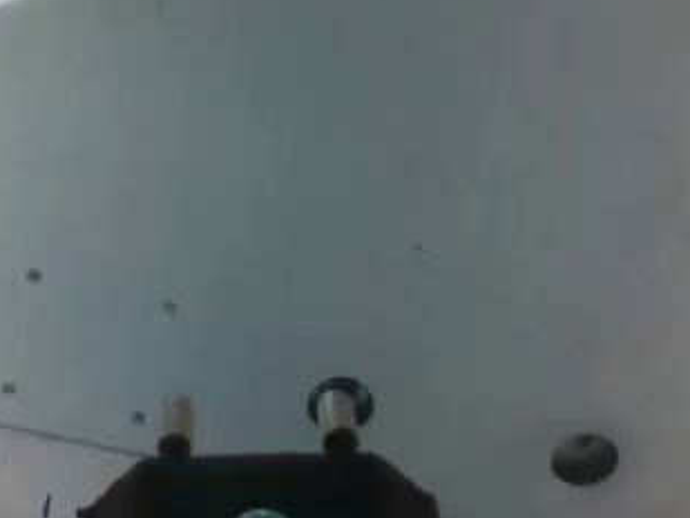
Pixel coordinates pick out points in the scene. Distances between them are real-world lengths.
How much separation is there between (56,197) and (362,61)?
0.272 feet

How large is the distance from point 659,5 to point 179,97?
11.4 cm

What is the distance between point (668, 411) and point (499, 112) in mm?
103

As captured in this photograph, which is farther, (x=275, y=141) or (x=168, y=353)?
(x=168, y=353)

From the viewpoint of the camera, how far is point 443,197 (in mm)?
340

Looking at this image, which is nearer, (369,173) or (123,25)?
(123,25)

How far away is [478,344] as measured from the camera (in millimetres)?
362

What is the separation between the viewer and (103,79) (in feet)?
1.04

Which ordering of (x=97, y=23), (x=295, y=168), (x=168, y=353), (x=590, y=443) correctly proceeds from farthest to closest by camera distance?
(x=590, y=443) > (x=168, y=353) > (x=295, y=168) > (x=97, y=23)

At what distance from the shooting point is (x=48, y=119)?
0.32 m

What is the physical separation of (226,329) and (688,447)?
0.434 ft

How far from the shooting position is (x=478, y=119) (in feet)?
1.08

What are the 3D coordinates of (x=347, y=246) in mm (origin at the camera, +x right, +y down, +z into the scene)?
(1, -3, 345)

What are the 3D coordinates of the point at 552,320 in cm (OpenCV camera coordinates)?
(5.4, 1.6, 36.0)

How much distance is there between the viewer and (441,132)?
331 mm

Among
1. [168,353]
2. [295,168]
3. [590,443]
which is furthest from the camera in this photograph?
[590,443]

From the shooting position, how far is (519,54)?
323 millimetres

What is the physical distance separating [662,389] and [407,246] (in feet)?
0.27

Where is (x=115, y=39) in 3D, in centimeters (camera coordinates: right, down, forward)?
(-5.4, -5.2, 31.3)

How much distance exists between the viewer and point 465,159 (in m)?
0.34

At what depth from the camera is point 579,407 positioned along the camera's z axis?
374 millimetres

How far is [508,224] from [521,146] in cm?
2.2
